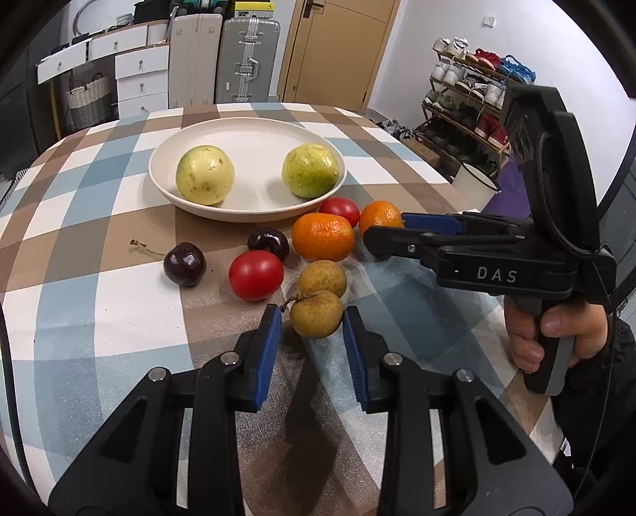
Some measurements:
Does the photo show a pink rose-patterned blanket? No
How far back from the lens is the shoe rack? (Use "None" if it's out of view.) ~1.257 meters
What's the distance to the point at (442, 400) from the camera position? ~0.061 meters
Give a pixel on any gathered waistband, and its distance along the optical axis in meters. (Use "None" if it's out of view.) None
Where in the image do you see a stemmed brown fruit, and how far from the camera (in meters)? (Use "None" if it's out of view.) (316, 313), 0.128 meters
Please tell me the depth of the red tomato at (256, 275) as seen from the camera. (Use "None" if it's out of view.) ~0.152 meters
Estimate the distance that separates the wooden door at (338, 51) and the point at (157, 336). (Use "None" if it's out of view.) ~2.576 meters
Is the point at (364, 224) more than 0.29 meters from where the picture was taken? No
